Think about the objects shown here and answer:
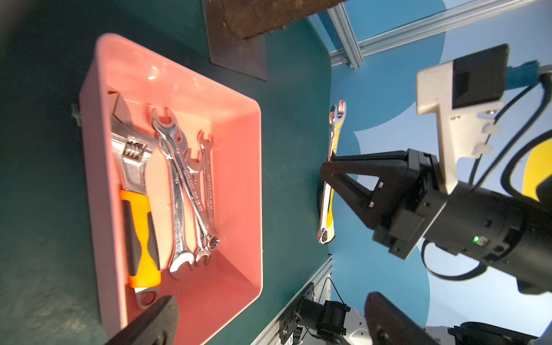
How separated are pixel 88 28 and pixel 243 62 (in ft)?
0.646

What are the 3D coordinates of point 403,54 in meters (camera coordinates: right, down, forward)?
(0.395, -0.353, 0.586)

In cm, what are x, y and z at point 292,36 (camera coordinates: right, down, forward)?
(4.4, -30.6, 44.4)

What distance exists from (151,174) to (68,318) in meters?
0.132

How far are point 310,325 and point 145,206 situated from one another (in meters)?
0.498

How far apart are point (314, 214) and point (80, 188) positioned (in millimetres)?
542

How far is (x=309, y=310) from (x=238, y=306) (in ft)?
1.175

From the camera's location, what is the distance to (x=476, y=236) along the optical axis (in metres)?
0.151

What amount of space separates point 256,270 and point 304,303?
13.61 inches

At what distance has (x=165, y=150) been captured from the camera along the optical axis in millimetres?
218

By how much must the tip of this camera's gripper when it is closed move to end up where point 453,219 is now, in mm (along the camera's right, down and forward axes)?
(146, -19, 60)

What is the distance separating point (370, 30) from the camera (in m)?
0.589

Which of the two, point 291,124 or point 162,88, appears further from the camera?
point 291,124

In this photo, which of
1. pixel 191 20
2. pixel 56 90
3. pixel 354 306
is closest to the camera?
pixel 56 90

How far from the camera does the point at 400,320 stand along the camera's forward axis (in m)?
0.068

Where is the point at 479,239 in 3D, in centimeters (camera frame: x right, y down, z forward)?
(16.1, 4.5, 15.0)

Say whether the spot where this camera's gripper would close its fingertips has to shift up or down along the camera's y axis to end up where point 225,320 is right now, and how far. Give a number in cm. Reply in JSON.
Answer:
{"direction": "down", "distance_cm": 9.3}

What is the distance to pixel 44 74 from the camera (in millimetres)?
147

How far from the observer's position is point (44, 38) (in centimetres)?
14.6

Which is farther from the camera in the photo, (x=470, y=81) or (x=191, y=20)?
(x=191, y=20)

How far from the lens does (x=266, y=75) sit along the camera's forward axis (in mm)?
373

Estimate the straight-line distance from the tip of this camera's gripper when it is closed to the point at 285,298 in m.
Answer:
0.454

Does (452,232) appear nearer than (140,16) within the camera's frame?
Yes

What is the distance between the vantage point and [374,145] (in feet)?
2.146

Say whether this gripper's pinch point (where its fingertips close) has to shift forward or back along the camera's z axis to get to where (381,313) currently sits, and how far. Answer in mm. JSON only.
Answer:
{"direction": "back", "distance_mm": 21}

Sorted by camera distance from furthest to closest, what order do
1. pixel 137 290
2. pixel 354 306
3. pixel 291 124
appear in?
pixel 354 306, pixel 291 124, pixel 137 290

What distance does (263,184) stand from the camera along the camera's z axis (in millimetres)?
385
